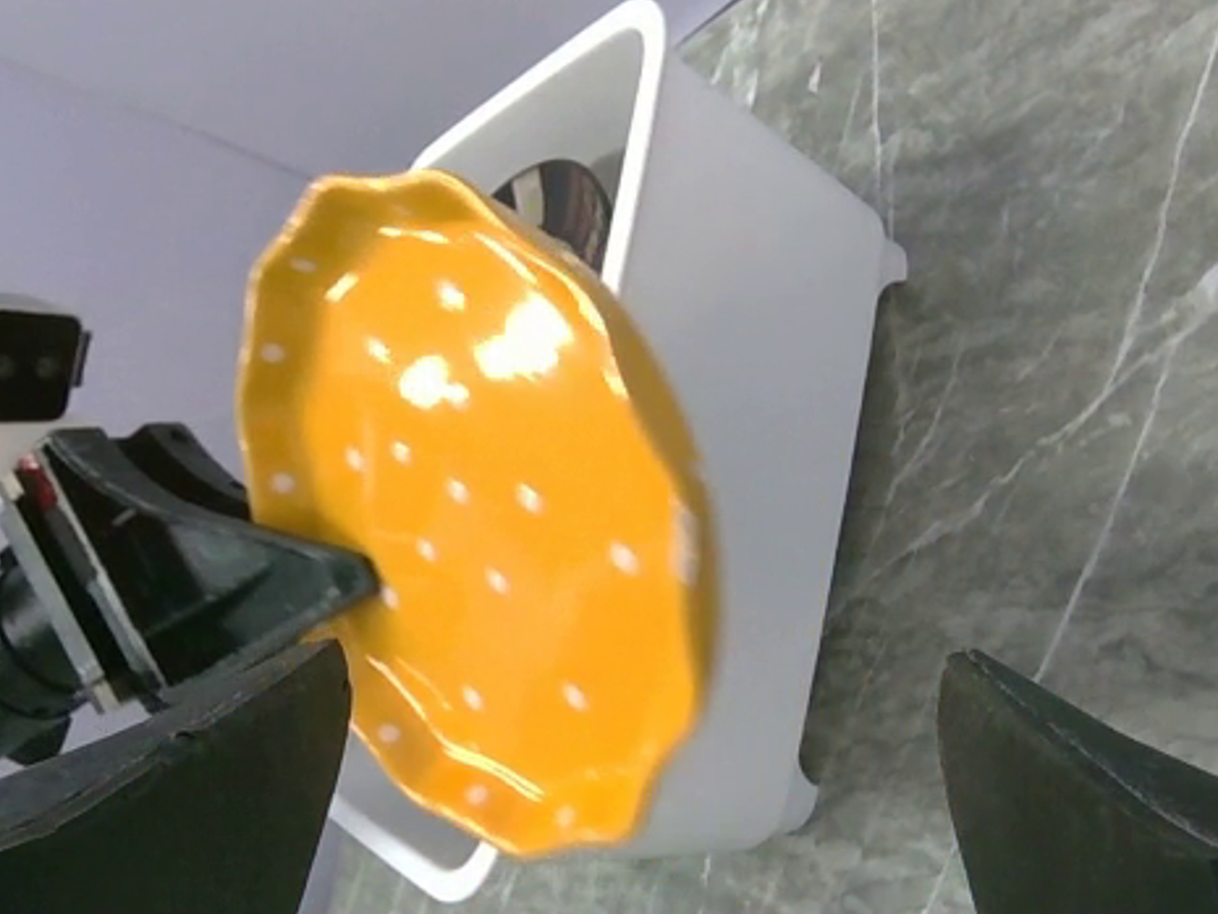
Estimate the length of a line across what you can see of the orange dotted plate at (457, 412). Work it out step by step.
Actual span ~ 18.7 cm
Opposite edges: (334, 178), (635, 821)
Span in pixels = sqrt((635 - 334)**2 + (821 - 178)**2) = 710 px
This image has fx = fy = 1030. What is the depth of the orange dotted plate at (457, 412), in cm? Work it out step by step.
Depth = focal length * actual span / span in pixels = 1030 * 18.7 / 710 = 27.1 cm
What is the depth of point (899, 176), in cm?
50.4
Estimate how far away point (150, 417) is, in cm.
87.0
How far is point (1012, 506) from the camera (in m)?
0.408
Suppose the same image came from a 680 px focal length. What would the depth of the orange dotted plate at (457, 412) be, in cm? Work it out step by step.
Depth = focal length * actual span / span in pixels = 680 * 18.7 / 710 = 17.9 cm
